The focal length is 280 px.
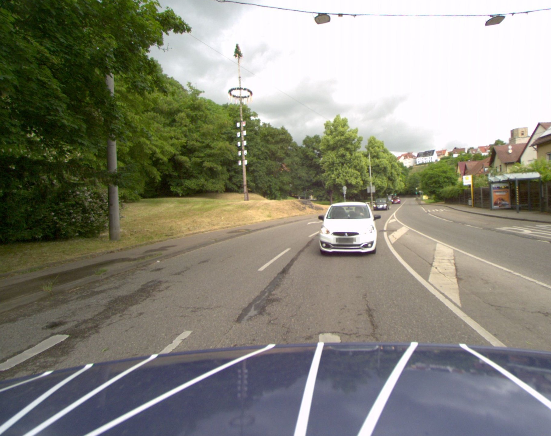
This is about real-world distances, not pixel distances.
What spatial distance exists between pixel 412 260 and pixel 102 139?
986cm

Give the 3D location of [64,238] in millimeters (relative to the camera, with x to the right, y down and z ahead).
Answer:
(-7268, 674, 11269)

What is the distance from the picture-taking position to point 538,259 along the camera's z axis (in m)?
6.19

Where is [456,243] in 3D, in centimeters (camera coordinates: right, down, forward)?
(652, 92, 904)

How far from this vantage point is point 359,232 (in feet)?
24.2

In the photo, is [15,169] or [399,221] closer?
[15,169]

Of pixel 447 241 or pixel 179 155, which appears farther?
pixel 179 155

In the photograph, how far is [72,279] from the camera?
7.29 meters

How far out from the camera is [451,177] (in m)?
42.9

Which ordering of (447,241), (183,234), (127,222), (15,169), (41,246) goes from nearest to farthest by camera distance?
(15,169) → (447,241) → (41,246) → (183,234) → (127,222)

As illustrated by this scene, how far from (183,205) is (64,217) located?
15.2 m

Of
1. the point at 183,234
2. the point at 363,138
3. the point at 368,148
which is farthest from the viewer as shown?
the point at 368,148

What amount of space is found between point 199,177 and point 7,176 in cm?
3283

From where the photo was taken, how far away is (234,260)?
8.58 meters

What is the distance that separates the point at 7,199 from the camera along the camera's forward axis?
842 cm

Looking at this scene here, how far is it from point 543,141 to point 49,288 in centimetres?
3839

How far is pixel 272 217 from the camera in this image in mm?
23234

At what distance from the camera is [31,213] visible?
9.49 meters

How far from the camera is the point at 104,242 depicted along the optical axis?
39.2ft

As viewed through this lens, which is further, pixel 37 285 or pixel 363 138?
pixel 363 138

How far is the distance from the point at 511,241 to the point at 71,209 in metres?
16.5

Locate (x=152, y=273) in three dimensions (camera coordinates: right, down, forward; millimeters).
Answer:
(-2950, 1352, 7609)

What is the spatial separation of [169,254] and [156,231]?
4.72 meters
